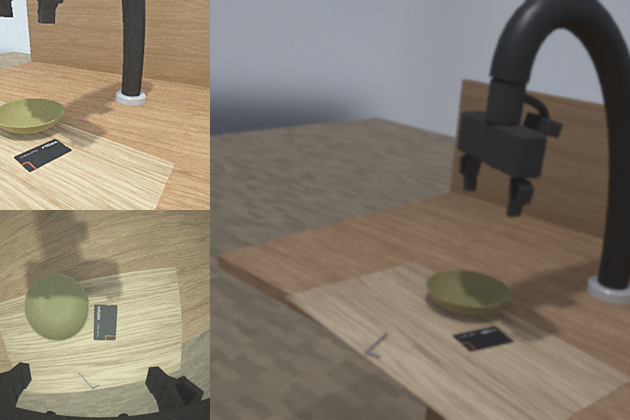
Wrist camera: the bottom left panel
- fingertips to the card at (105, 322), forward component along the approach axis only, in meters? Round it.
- Roughly 0.22 m ahead of the tips.
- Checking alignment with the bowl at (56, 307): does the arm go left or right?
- Hmm, left.
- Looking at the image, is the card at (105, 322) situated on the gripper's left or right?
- Right, as far as I can tell.
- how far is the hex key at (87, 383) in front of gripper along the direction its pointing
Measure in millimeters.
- Around 217 mm forward.
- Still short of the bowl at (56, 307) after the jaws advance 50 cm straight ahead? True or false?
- false
